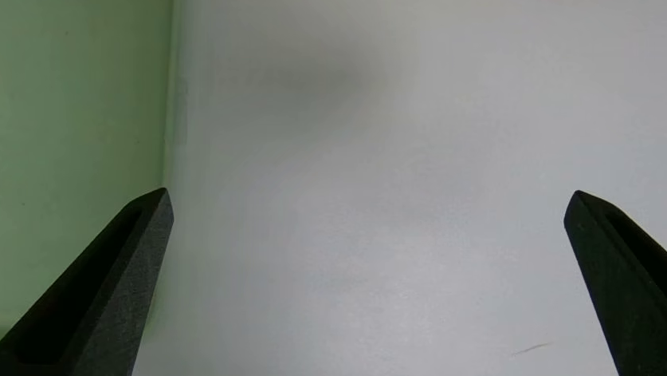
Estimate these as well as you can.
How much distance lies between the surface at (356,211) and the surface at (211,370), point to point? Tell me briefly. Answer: 11.5 centimetres or so.
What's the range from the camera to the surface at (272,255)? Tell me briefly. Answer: Depth: 26.7 centimetres.
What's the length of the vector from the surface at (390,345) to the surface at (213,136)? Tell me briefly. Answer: Around 14.3 centimetres.
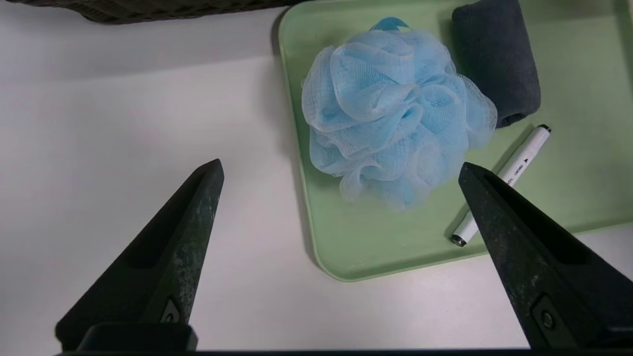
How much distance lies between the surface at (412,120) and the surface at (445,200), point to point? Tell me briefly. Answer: 14.1 centimetres or so.
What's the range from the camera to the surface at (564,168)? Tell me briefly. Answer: Depth: 33.3 centimetres.
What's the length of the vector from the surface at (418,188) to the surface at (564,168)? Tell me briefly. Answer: Around 22.0 centimetres.
